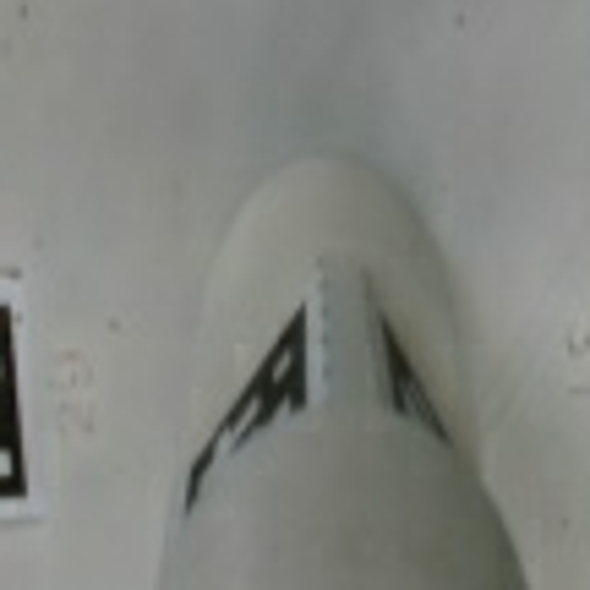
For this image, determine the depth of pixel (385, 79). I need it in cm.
13.2 cm or so.

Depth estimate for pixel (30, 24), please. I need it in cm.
Close to 13.1 cm.

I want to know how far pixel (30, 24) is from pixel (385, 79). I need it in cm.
About 5.4 cm, straight-line.

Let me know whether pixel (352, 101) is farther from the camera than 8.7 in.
Nope.

